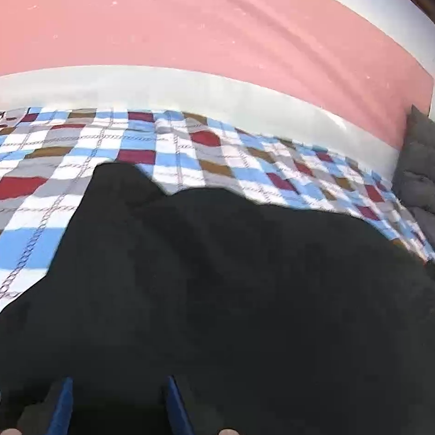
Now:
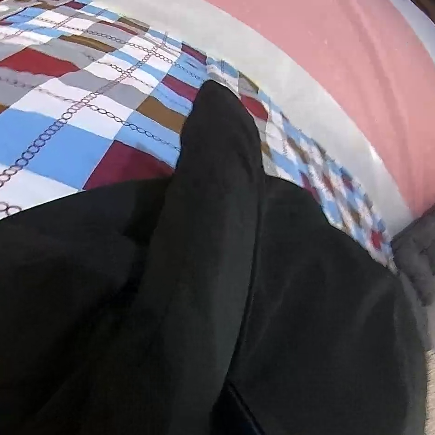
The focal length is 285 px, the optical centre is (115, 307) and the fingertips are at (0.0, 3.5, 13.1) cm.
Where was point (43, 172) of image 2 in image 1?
[35, 267]
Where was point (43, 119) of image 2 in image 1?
[28, 231]
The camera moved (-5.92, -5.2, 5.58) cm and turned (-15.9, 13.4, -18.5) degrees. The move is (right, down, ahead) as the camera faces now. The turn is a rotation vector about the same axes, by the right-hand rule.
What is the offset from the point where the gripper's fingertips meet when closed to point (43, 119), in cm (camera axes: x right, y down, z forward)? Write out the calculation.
Match in image 1: (28, 231)
Lens distortion: too large to triangulate
Depth by eye ≈ 17.8 cm
Right of the camera ≈ -5.5 cm
Down from the camera ≈ -14.4 cm
Offset = (right, down, depth) − fingertips = (-5.5, -14.4, 17.8) − (0.0, 3.5, 13.1) = (-5.5, -17.9, 4.7) cm
Would the fingertips close on that exact spot? no
